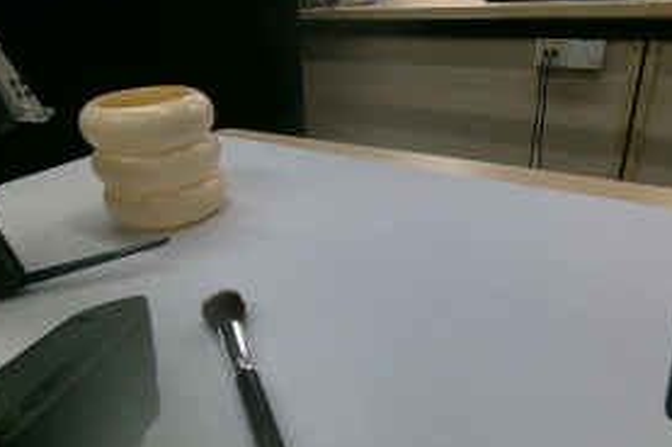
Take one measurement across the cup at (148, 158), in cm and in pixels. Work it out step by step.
Actual span: about 9.9 cm
Endpoints: (93, 167), (220, 148)
Apparent span = sqrt((220 - 93)^2 + (167 - 148)^2) = 128 px
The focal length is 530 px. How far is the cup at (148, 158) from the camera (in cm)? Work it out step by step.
Depth = focal length * actual span / apparent span = 530 * 9.9 / 128 = 41.0 cm
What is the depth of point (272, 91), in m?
1.407
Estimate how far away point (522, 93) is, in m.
1.452
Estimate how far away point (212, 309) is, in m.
0.304
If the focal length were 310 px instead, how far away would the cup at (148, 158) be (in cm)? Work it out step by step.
Depth = focal length * actual span / apparent span = 310 * 9.9 / 128 = 24.0 cm
